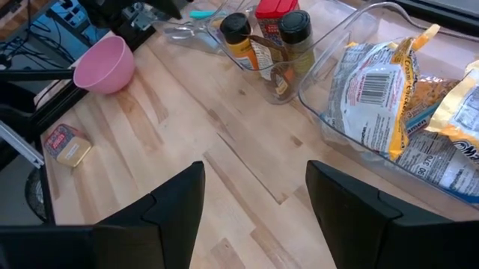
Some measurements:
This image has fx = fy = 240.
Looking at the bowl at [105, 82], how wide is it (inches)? 6
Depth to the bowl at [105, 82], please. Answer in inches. 21
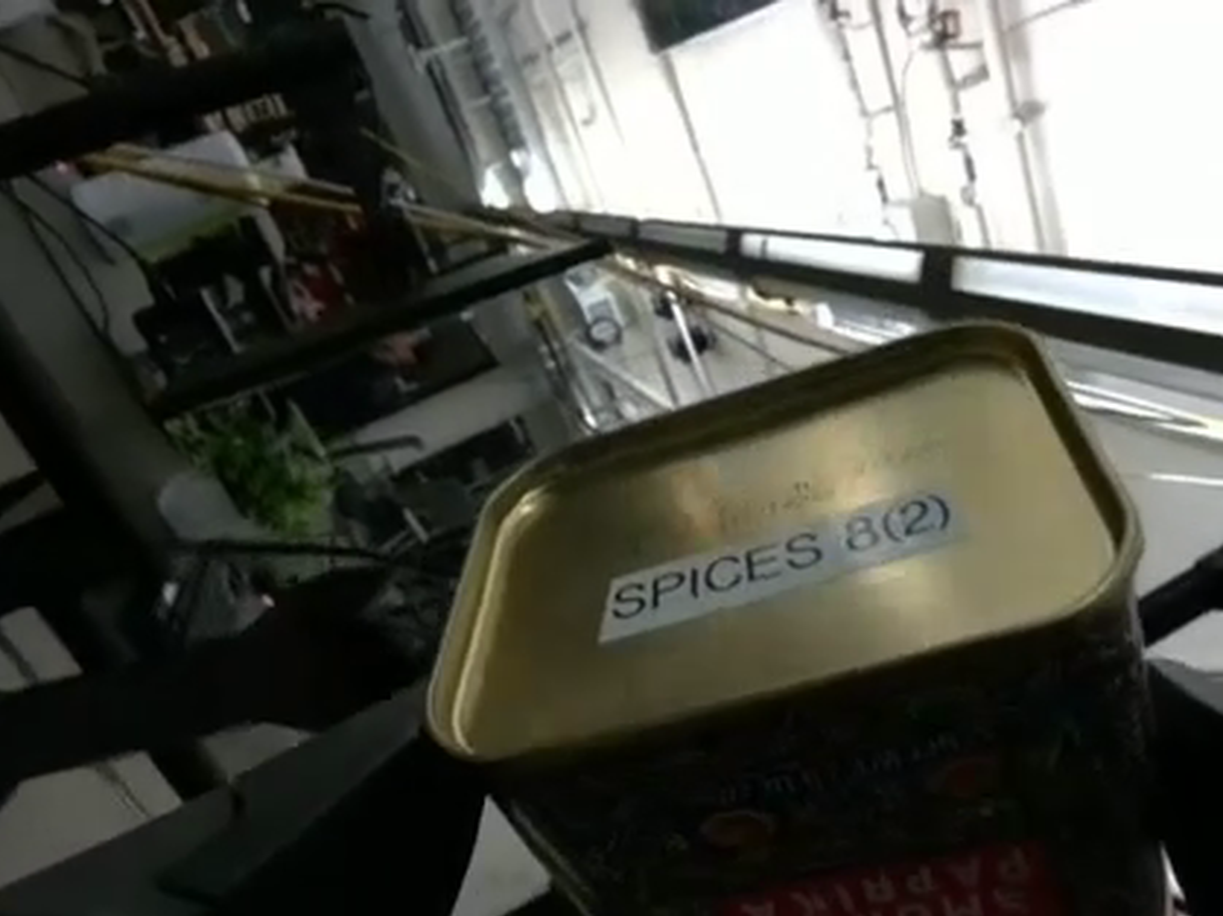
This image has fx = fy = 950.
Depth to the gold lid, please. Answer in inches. 4
